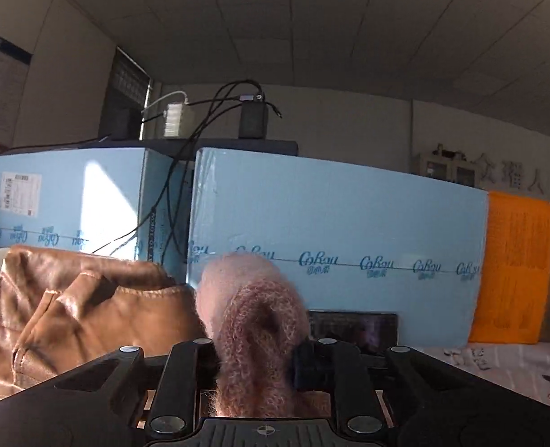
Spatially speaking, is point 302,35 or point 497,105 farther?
point 497,105

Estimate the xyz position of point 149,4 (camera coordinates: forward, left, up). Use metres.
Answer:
(2.396, 1.102, 1.983)

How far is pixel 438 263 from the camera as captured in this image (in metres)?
0.489

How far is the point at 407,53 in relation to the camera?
2.933 meters

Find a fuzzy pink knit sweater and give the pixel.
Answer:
(252, 331)

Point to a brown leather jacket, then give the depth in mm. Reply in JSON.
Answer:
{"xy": [77, 318], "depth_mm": 297}

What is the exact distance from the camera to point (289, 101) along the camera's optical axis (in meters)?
4.290

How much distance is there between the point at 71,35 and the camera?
2315mm

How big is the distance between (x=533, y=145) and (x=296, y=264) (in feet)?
17.597

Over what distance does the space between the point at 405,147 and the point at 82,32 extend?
401.9 cm

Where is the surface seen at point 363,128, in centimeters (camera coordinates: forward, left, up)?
(421.5, -116.3, 125.9)

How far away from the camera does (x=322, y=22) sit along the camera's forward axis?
2652 millimetres

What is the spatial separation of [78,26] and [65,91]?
670 mm

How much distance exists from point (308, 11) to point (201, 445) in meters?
3.106

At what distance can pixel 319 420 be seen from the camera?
0.198 ft

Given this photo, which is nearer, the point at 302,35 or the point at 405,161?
the point at 302,35

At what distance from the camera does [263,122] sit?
0.529 m

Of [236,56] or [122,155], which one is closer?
[122,155]

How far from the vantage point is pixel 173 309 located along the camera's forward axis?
0.364 m
